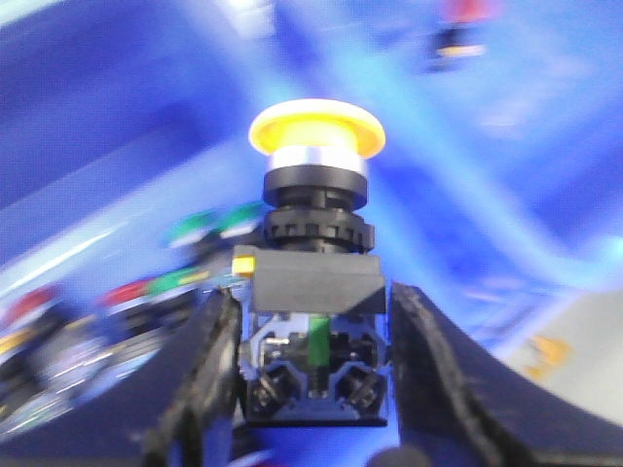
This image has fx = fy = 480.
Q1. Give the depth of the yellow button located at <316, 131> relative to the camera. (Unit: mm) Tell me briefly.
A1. I'd estimate 122 mm.

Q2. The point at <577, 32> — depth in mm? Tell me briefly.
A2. That's 503 mm.

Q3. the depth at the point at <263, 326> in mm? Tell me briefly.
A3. Roughly 107 mm.

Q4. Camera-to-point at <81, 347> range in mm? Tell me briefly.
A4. 330 mm or so.

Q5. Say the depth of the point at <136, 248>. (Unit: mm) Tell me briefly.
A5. That's 386 mm.

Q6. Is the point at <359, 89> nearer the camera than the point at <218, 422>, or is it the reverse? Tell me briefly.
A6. The point at <218, 422>.

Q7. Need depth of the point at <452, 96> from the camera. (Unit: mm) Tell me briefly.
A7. Looks like 465 mm.

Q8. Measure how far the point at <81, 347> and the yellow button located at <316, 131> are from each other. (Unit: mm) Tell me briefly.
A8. Somewhere around 285 mm.

